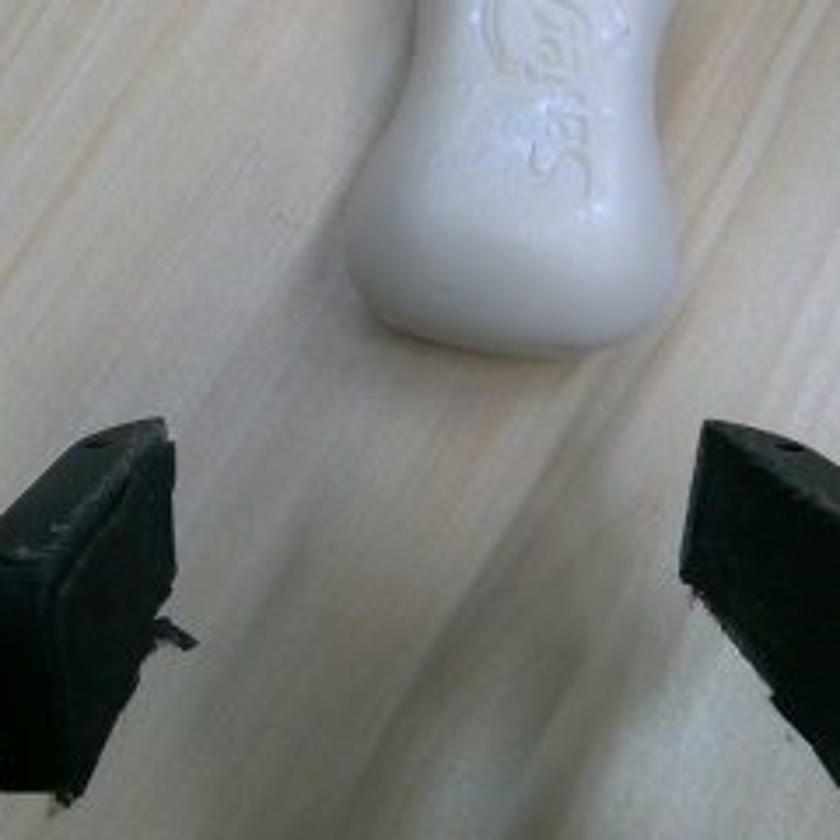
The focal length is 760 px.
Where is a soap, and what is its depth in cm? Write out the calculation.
Position in the image: (523, 166)
Edges: (358, 178), (663, 178)
Apparent span = 663 - 358 = 305 px
True span: about 4.6 cm
Depth = focal length * true span / apparent span = 760 * 4.6 / 305 = 11.5 cm
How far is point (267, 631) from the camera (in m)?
0.130
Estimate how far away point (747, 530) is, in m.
0.084
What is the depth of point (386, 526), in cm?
13.2
